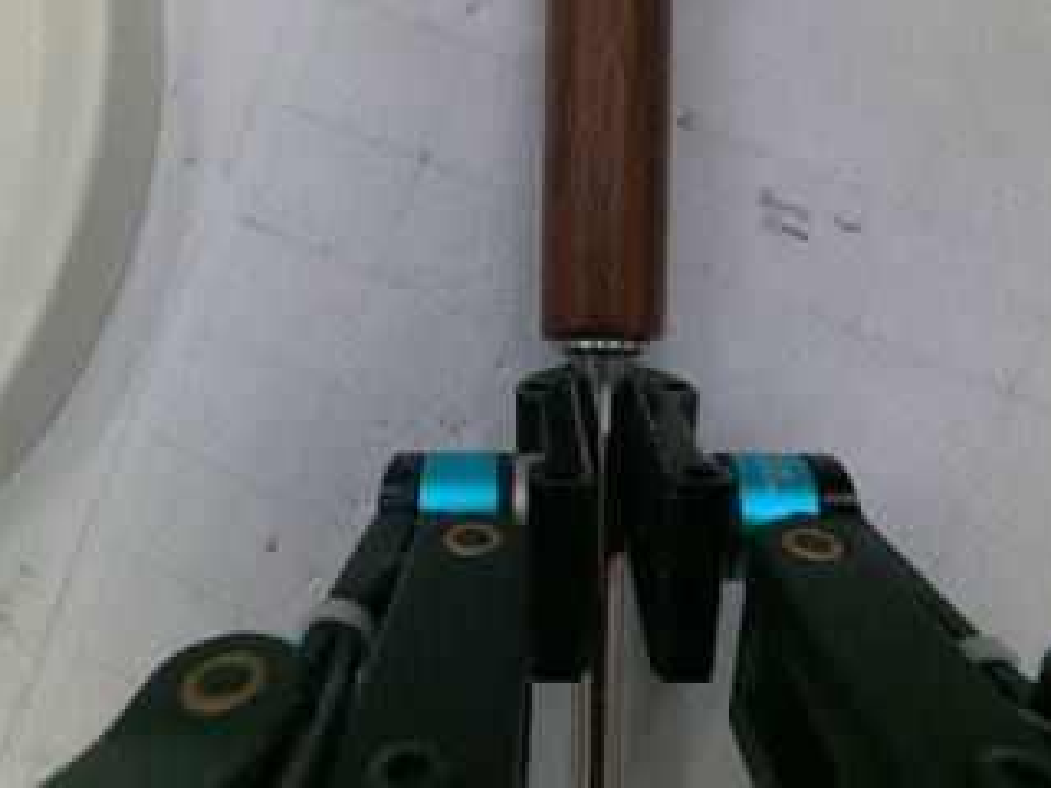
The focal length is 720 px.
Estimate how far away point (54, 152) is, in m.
0.109
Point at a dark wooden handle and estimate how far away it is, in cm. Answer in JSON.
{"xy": [605, 34], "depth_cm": 8.4}
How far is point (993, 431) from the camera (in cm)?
10.3
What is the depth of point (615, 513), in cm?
8.7
